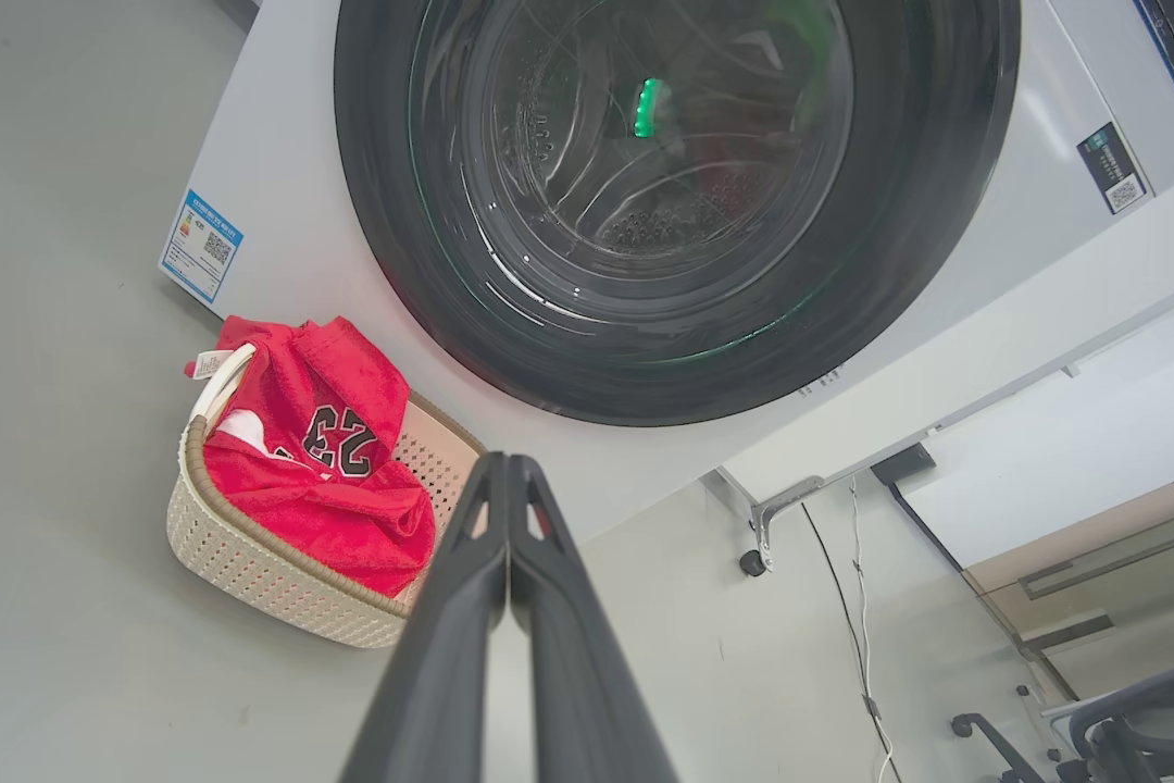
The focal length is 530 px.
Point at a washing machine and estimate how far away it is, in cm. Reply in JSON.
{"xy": [644, 208], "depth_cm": 47.5}
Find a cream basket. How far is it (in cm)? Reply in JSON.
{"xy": [228, 550], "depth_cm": 38.8}
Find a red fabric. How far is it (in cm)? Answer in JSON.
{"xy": [339, 498], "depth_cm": 48.5}
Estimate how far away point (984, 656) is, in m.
2.713
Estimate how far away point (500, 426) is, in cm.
58.7
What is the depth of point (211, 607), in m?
0.452
